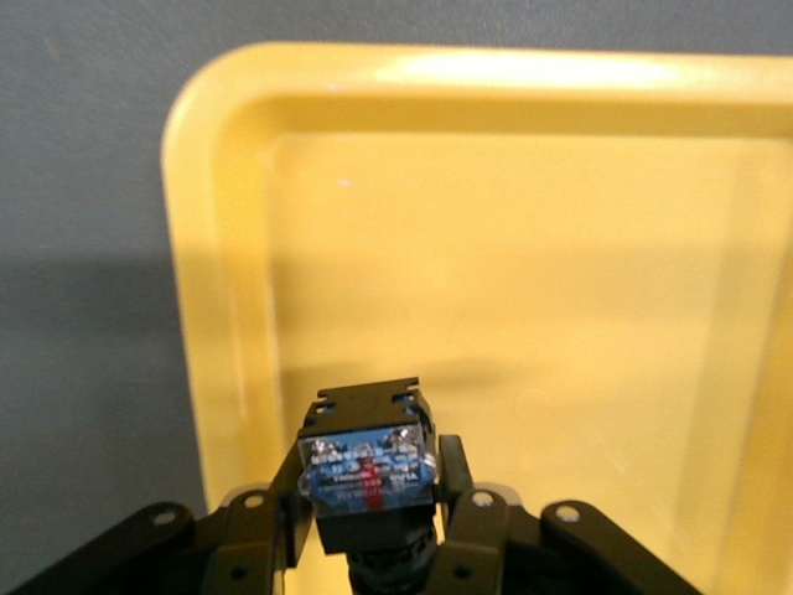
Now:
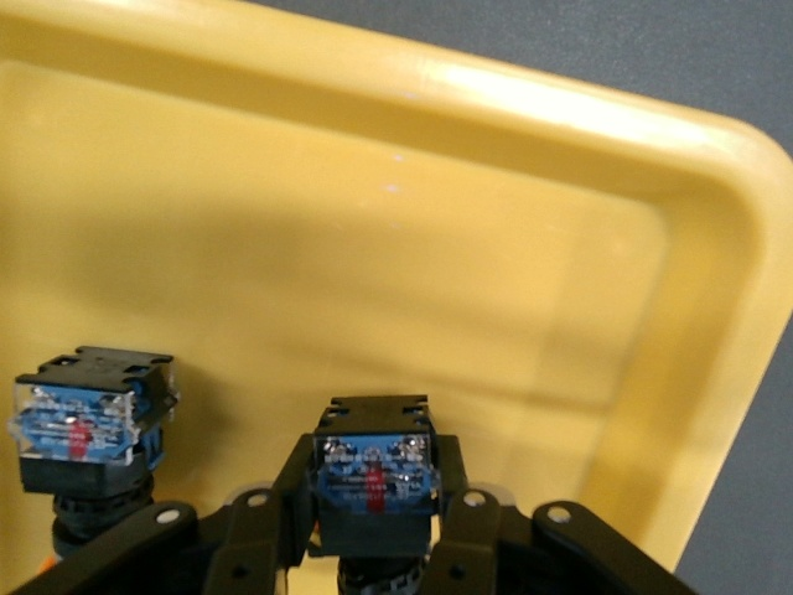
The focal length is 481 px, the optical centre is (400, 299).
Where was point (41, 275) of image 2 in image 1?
[316, 305]
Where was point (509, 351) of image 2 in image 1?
[694, 280]
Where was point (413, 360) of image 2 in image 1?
[621, 304]
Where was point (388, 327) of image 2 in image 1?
[600, 283]
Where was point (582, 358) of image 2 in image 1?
[749, 272]
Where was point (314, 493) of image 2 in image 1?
on the gripper
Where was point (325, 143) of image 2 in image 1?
[538, 146]
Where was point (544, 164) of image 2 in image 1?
[717, 125]
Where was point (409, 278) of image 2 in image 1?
[612, 239]
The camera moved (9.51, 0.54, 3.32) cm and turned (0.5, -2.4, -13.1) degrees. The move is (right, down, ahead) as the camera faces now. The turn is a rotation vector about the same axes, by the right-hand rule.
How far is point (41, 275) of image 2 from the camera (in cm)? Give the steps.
In image 1: (316, 305)
Lens distortion: small
Without the rotation = (316, 305) rotated by (-0.5, 2.4, 13.1) degrees = (337, 292)
Parallax in x = 337 - 41 = 296 px
Pixels from centre = 337 - 400 = -63 px
Depth = (focal length · move right - pixels from centre · move ahead) / parallax = (481 · 9.51 - (-63) · 3.32) / 296 = (4574.31 - (-209.16)) / 296 = 4783.47 / 296 = 16.2 cm
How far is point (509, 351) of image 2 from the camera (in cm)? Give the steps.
In image 1: (694, 280)
Lens distortion: small
Without the rotation = (694, 280) rotated by (-0.5, 2.4, 13.1) degrees = (718, 355)
Parallax in x = 718 - 509 = 209 px
Pixels from centre = 718 - 400 = 318 px
Depth = (focal length · move right - pixels from centre · move ahead) / parallax = (481 · 9.51 - 318 · 3.32) / 209 = (4574.31 - 1055.76) / 209 = 3518.55 / 209 = 16.8 cm
